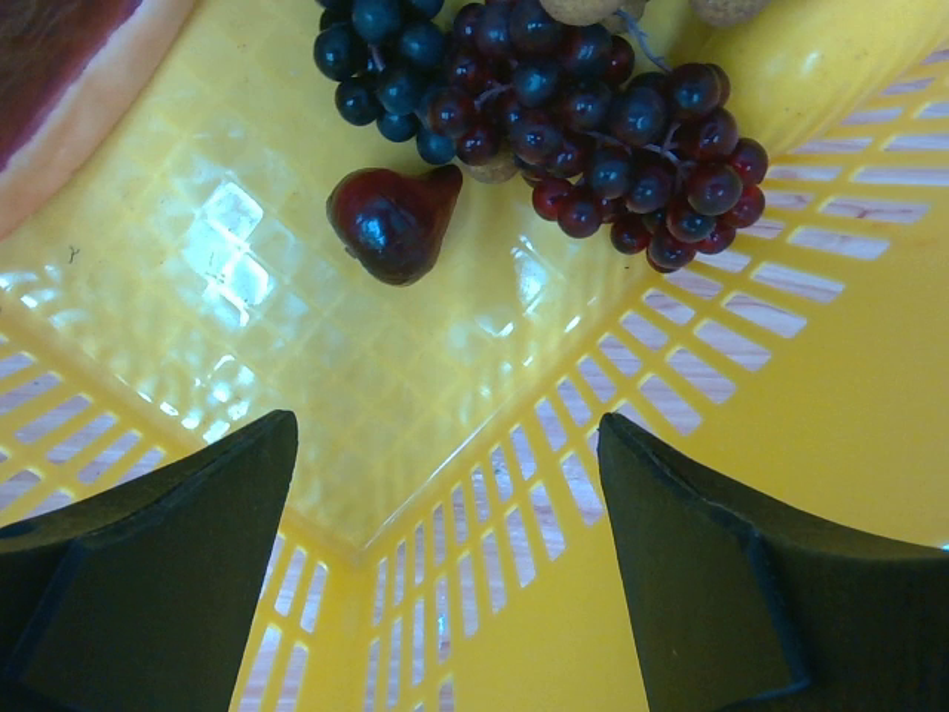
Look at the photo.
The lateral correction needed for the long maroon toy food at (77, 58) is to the left.
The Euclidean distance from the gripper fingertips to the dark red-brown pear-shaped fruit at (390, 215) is 103 millimeters.
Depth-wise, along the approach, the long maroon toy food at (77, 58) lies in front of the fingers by 136 millimeters.
